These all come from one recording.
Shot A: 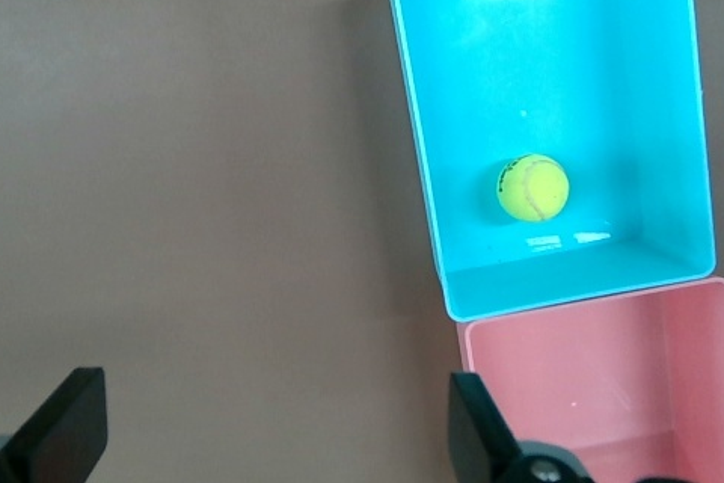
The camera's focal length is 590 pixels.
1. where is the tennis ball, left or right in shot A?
right
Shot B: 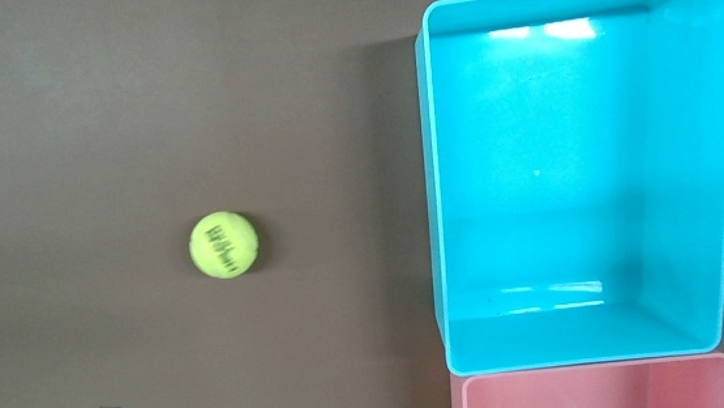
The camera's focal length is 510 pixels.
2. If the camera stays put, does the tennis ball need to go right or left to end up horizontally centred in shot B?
right
